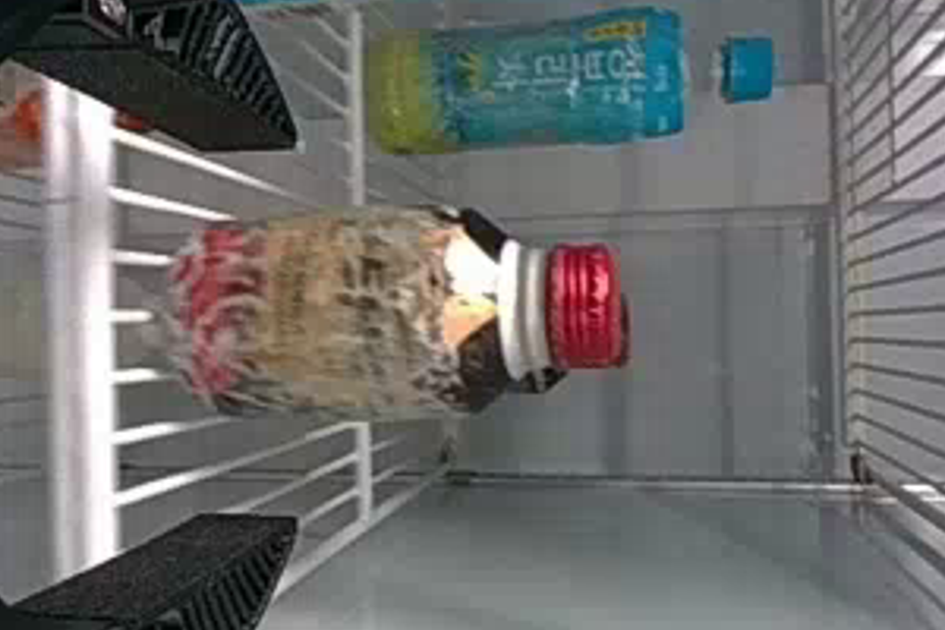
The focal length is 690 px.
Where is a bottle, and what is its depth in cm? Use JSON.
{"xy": [357, 313], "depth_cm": 18.6}
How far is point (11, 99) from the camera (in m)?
0.379
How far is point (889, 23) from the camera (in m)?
0.384
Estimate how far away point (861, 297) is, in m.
0.456
